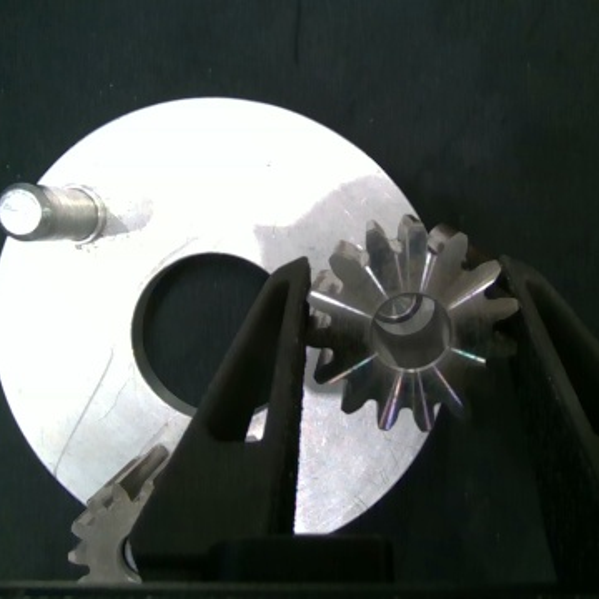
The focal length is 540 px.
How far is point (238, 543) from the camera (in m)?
0.060
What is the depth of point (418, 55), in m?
0.153
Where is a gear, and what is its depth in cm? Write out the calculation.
Pixel: (398, 292)
Edges: (343, 410), (467, 241)
Span in pixels = √((467 − 343)² + (410 − 241)²) = 210 px
True span ≈ 4.2 cm
Distance from the camera = focal length × true span ÷ span in pixels = 540 × 4.2 ÷ 210 = 10.8 cm
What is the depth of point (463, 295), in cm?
10.0
